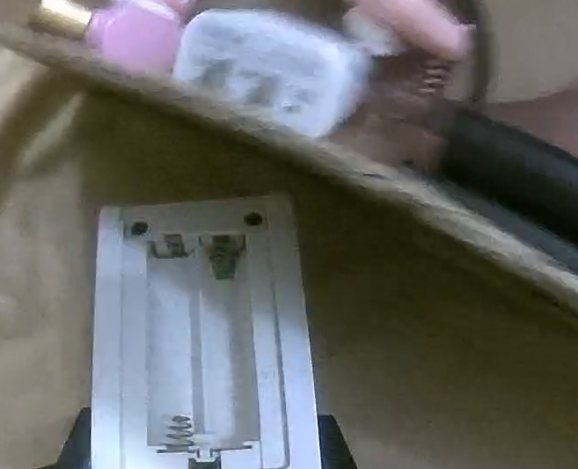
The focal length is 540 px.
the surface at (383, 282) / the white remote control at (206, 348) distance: 4.6 centimeters.
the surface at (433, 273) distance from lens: 13.1 centimeters.
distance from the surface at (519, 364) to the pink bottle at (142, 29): 12.6 centimeters.
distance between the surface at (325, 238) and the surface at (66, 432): 8.1 centimeters.
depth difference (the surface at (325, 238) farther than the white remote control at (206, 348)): 2.3 centimeters.
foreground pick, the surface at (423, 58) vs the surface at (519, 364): The surface at (519, 364).
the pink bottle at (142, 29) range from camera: 13.1 centimeters.
